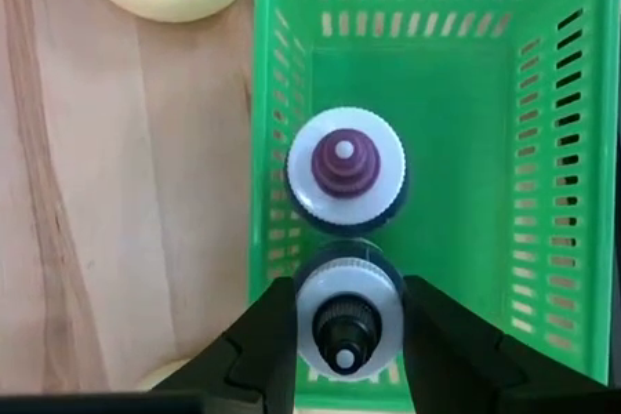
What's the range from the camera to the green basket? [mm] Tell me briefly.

Somewhere near 200 mm.

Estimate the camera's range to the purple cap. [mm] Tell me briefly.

Close to 104 mm.

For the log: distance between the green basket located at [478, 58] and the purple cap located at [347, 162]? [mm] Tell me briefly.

I'd say 130 mm.

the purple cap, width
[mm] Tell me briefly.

About 16 mm, judging by the image.

